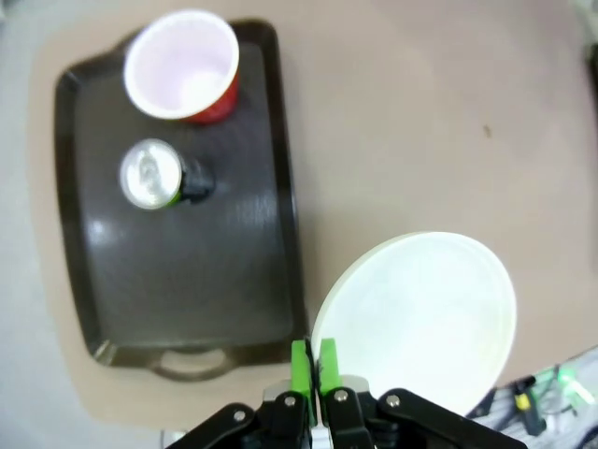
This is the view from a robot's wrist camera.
[request] Compute the depth of the spot at (237, 309) in camera coordinates.
Options: 9 inches | 4 inches | 14 inches | 6 inches
[reply] 14 inches
[request] Compute the depth of the spot at (570, 196) in camera coordinates.
Options: 15 inches | 8 inches
[reply] 15 inches
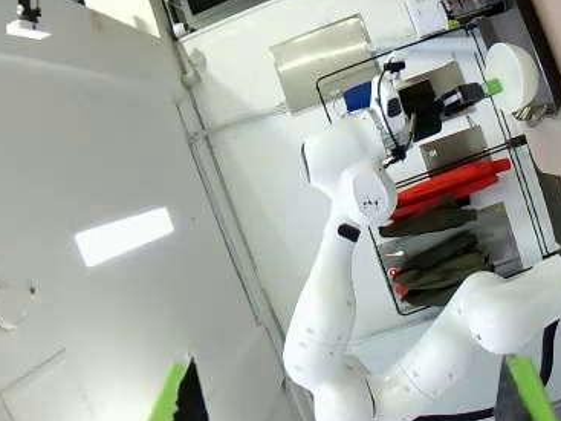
[request] Compute the depth of the spot at (482, 244) in camera coordinates.
Options: 172 inches | 335 inches
[reply] 172 inches
[request] Compute the depth of the spot at (442, 72) in camera coordinates.
Options: 624 inches | 395 inches | 250 inches | 159 inches
[reply] 159 inches
